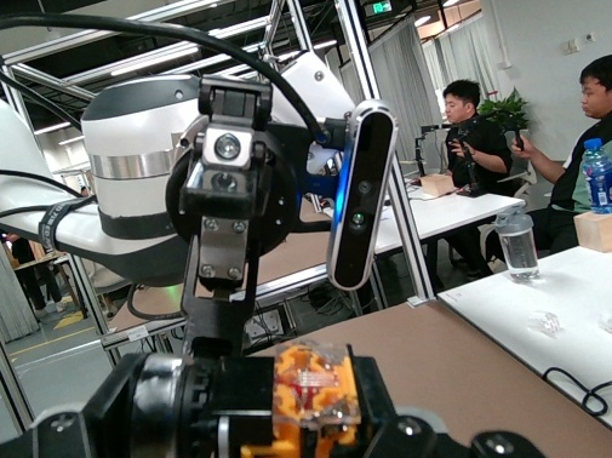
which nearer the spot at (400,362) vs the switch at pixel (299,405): The switch at pixel (299,405).
